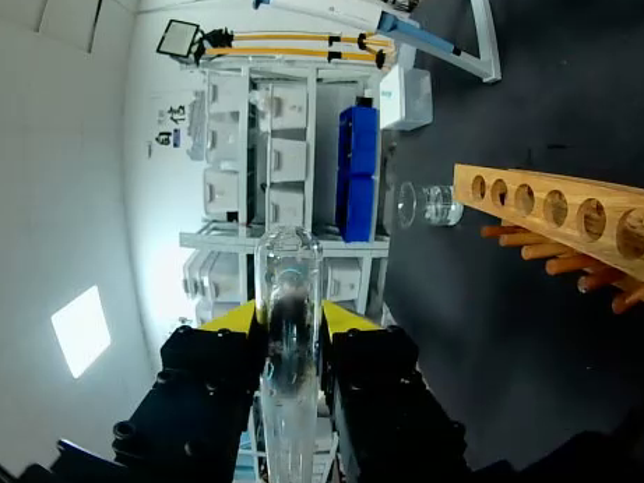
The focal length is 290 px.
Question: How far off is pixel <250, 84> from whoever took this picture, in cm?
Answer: approximately 166 centimetres

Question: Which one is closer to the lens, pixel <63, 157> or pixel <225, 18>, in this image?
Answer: pixel <63, 157>

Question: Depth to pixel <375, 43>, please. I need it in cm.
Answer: approximately 160 centimetres

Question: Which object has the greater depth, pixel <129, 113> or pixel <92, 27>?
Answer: pixel <129, 113>

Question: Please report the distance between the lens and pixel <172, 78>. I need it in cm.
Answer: approximately 198 centimetres

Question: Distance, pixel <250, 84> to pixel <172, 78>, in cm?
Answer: approximately 94 centimetres

